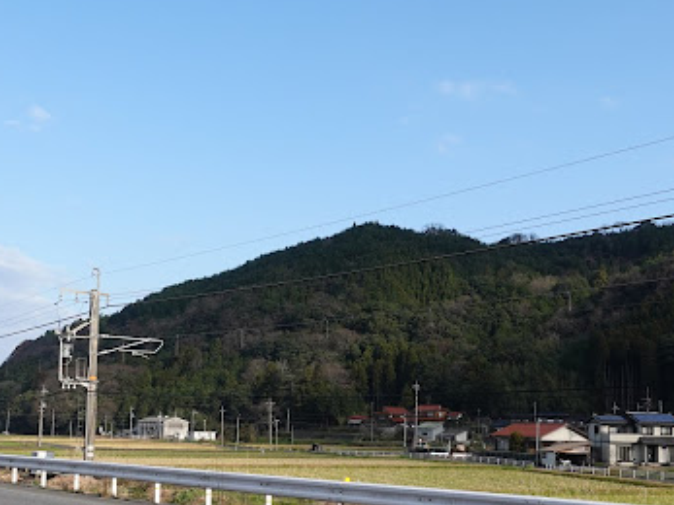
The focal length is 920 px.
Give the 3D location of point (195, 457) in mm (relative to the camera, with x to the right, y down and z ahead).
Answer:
(-11172, 16179, 71297)

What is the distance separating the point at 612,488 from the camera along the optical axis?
38.7 m

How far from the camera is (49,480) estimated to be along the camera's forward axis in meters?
27.9

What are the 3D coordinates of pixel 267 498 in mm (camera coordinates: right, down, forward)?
(-1414, 4974, 18308)

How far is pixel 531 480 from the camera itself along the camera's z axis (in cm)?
4303

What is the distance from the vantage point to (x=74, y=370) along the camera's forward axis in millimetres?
41554

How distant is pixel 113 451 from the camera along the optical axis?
76560mm

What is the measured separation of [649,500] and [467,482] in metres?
14.9

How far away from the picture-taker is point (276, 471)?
146ft

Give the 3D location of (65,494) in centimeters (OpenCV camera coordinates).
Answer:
(-749, 667, 2466)

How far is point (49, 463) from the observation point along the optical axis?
90.8ft

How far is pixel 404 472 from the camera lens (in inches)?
1993

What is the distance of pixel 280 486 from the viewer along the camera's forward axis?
59.4 ft
